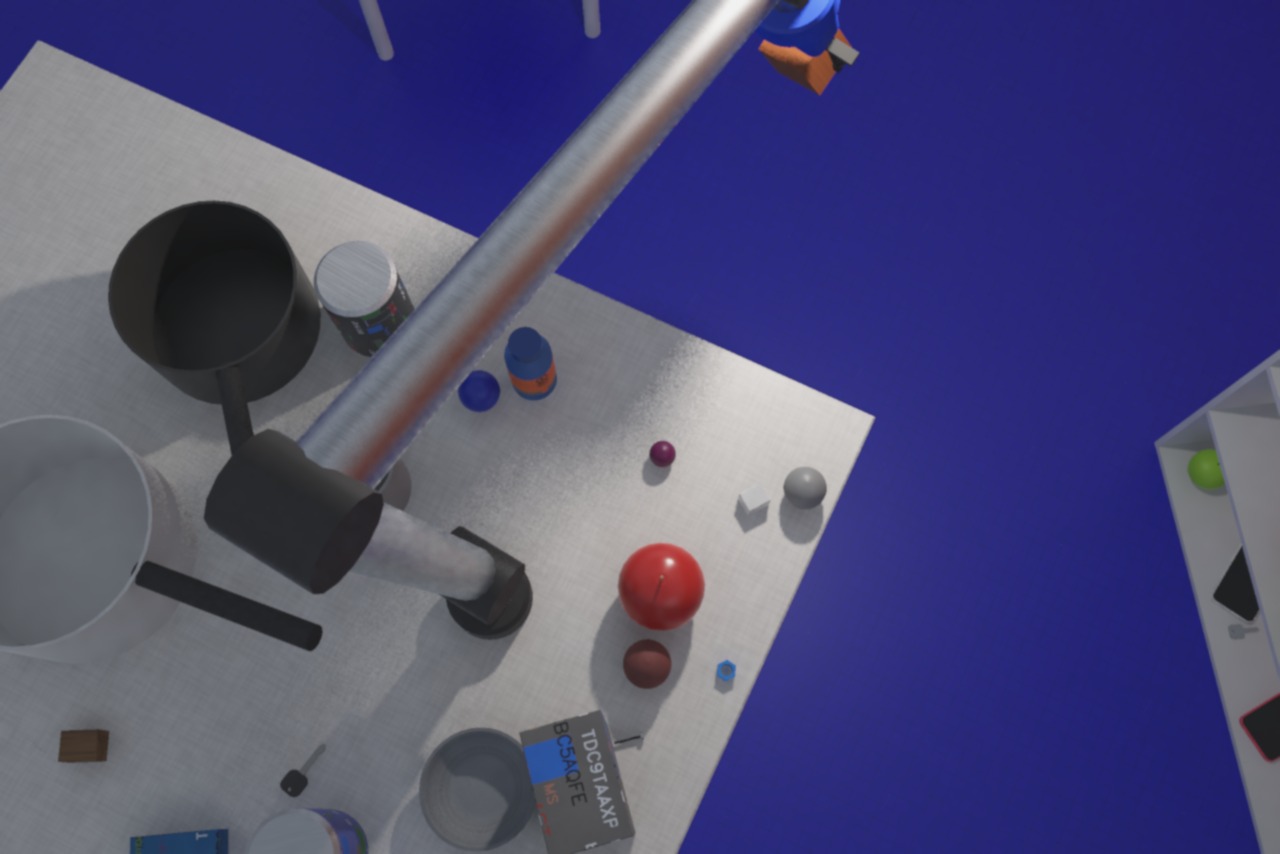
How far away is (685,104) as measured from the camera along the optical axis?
30.30 inches

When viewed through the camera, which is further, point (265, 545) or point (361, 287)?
point (361, 287)

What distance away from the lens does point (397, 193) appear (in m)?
2.17

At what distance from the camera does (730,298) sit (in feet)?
6.90

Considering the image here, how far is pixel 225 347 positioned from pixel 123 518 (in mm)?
186

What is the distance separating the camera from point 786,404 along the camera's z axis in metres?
1.17

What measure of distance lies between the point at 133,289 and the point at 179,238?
65 millimetres

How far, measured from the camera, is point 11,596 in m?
1.12

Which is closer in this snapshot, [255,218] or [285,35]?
[255,218]

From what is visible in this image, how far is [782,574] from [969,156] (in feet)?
4.28

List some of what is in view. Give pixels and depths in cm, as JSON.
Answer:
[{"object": "pot", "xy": [216, 306], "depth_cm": 120.3}, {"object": "ball", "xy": [805, 488], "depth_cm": 110.8}]

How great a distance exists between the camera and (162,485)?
108.4 centimetres

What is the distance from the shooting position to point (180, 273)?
3.982 feet

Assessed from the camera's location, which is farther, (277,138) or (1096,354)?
(277,138)

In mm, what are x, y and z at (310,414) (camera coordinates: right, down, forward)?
(-313, -12, 1173)

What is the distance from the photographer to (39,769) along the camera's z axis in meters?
1.08

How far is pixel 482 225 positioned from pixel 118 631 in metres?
1.23

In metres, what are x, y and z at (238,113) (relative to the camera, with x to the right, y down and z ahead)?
(-0.722, -0.564, 2.218)
